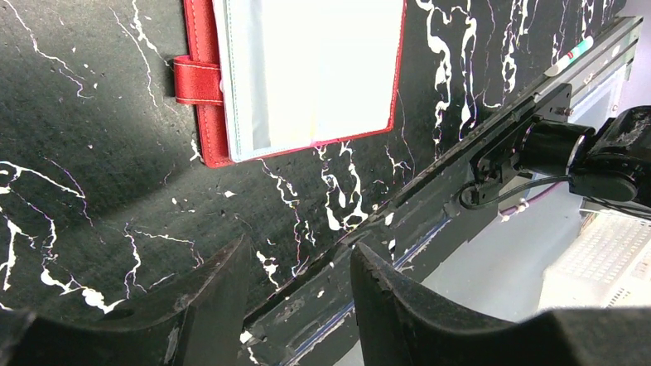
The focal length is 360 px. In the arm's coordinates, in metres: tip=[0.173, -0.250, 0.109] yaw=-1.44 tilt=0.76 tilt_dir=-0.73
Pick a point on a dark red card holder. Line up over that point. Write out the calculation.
Dark red card holder: pixel (196, 66)
Going straight down, the gripper lands at: (210, 181)
Gap right in the image ≈ -0.005 m
Gap up in the image ≈ 0.067 m
Image right, in the arm's axes = (cos(yaw), sin(yaw)) = (cos(-1.44), sin(-1.44)) = (0.130, -0.991)
Image up, in the arm's axes = (-sin(yaw), cos(yaw)) = (0.991, 0.130)
Move = gap right × image right + gap up × image up = -0.005 × (0.130, -0.991) + 0.067 × (0.991, 0.130) = (0.066, 0.014) m
Target = tip + move = (0.173, -0.250) + (0.066, 0.014) = (0.239, -0.236) m
Length of the move = √(0.066² + 0.014²) = 0.067 m
Lined up before the move (within 0.02 m)? 0.067 ≥ 0.02, so no
